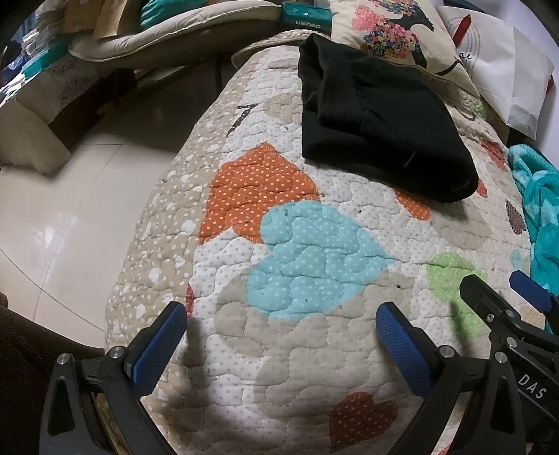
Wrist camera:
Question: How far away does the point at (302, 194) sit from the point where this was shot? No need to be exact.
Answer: Somewhere near 17 centimetres.

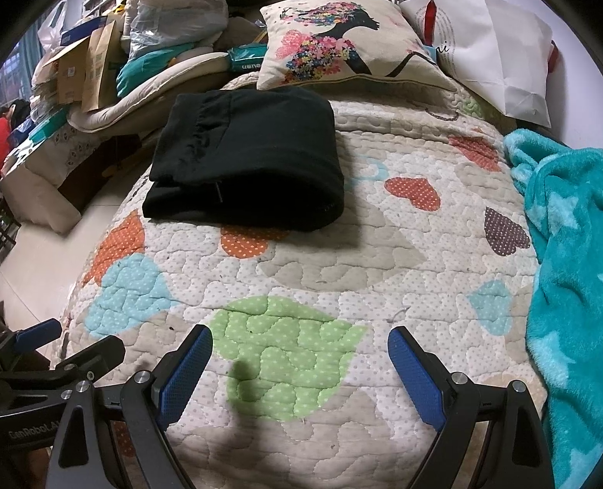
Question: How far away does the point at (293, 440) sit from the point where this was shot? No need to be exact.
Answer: Somewhere near 10 centimetres.

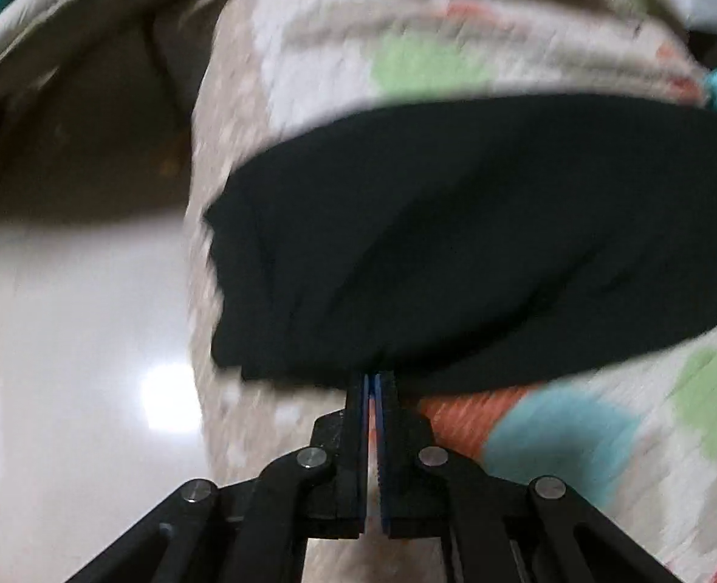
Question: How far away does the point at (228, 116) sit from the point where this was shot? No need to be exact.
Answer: Somewhere near 23 centimetres.

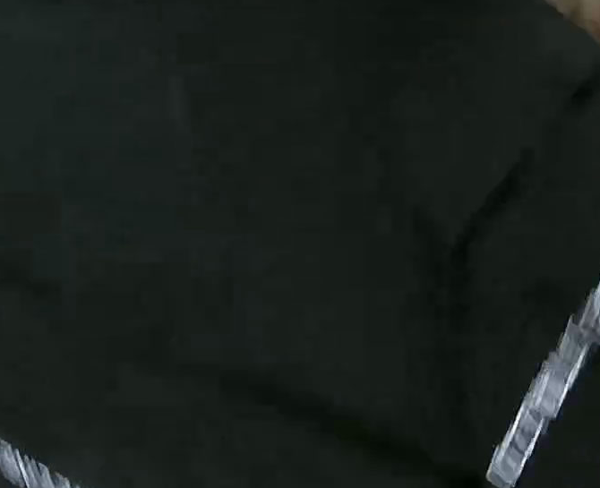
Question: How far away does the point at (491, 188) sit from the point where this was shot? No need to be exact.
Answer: Somewhere near 16 centimetres.

